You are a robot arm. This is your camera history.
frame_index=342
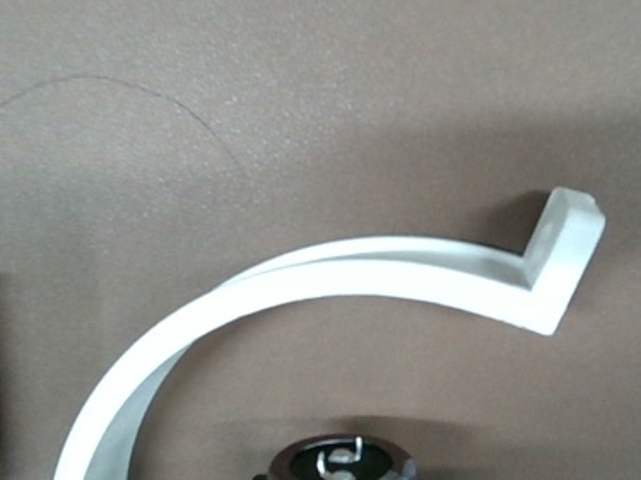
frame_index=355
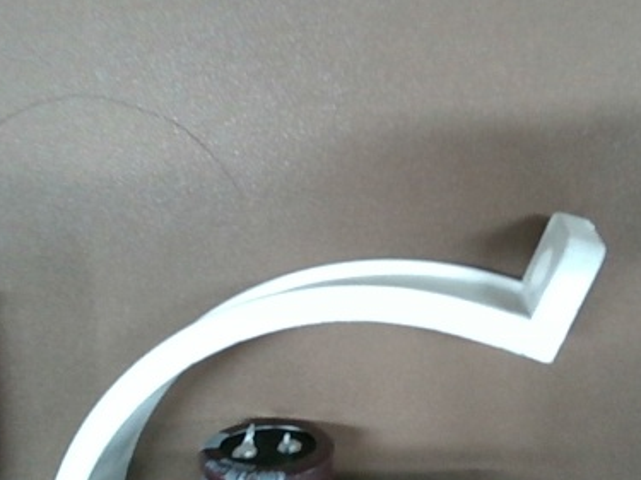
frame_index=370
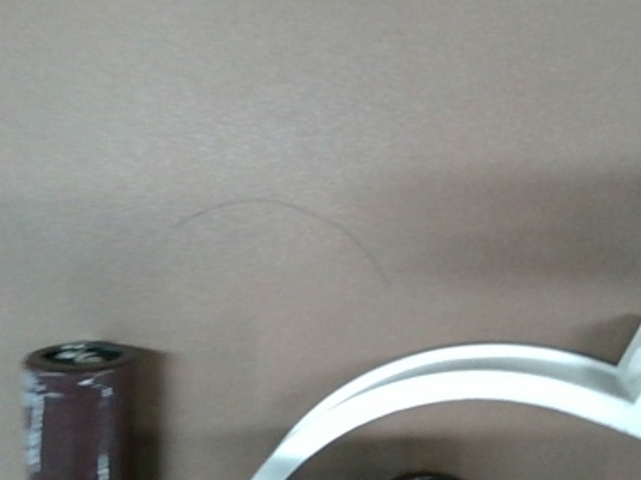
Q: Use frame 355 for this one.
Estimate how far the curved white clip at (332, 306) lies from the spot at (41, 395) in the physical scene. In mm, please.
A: 91 mm
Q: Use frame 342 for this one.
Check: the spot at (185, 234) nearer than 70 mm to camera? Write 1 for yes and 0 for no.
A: 0
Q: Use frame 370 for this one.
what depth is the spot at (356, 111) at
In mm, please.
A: 187 mm
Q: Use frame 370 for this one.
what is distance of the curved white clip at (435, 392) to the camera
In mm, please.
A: 163 mm
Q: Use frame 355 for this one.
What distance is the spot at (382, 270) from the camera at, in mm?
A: 149 mm
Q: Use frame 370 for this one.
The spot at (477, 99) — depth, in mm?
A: 179 mm
